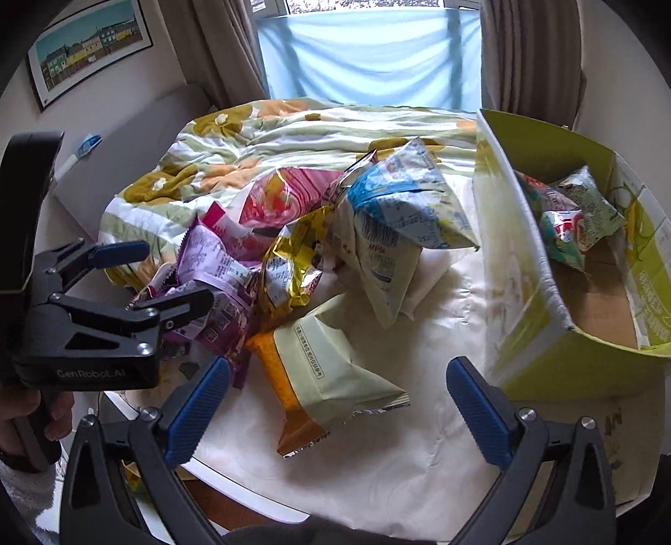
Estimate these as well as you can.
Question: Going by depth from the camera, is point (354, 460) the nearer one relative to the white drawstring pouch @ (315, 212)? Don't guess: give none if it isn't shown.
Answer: none

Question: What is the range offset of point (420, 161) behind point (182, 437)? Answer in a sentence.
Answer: That's about 10.7 cm.

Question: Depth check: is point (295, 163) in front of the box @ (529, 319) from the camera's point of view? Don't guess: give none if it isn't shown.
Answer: No

